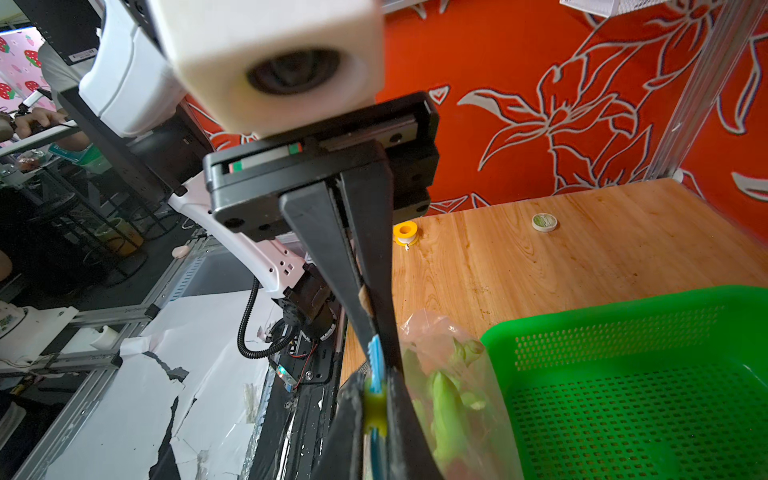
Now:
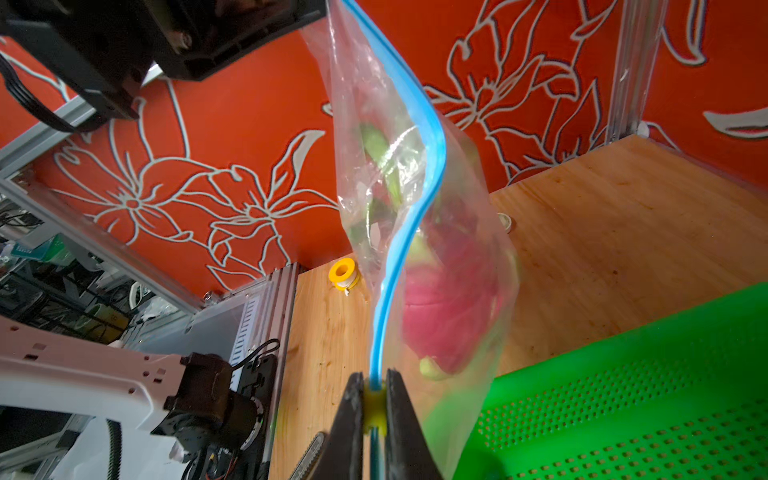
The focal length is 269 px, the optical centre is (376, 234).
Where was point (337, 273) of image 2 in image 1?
[401, 231]
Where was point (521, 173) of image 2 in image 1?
[567, 188]
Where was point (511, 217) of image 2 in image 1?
[557, 218]
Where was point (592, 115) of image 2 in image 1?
[639, 153]
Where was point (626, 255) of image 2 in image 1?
[645, 264]
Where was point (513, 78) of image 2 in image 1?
[586, 107]
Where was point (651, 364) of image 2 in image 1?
[655, 326]
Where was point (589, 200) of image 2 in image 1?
[623, 219]
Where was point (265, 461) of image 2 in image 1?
[338, 351]
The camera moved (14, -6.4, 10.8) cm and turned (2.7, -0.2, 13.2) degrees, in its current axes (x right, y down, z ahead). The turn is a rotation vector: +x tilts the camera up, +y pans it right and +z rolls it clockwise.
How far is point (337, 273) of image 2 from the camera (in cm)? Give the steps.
Match in image 1: (401, 231)
Lens distortion: small
Corrected for the turn = (401, 231) rotated by (-2.7, 0.2, -13.2) degrees = (402, 238)
Disparity in x = 402 - 337 = 65 px
Pixels from centre = 402 - 376 = 26 px
Depth = (focal length * move right - pixels from centre * move ahead) / disparity = (269 * 14 - 26 * 10.8) / 65 = (3766 - 280.8) / 65 = 3485.2 / 65 = 53.6 cm
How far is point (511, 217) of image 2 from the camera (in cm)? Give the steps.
Match in image 1: (557, 218)
Lens distortion: small
Corrected for the turn = (557, 218) rotated by (-2.7, 0.2, -13.2) degrees = (550, 190)
Disparity in x = 550 - 511 = 39 px
Pixels from centre = 550 - 376 = 174 px
Depth = (focal length * move right - pixels from centre * move ahead) / disparity = (269 * 14 - 174 * 10.8) / 39 = (3766 - 1879.2) / 39 = 1886.8 / 39 = 48.4 cm
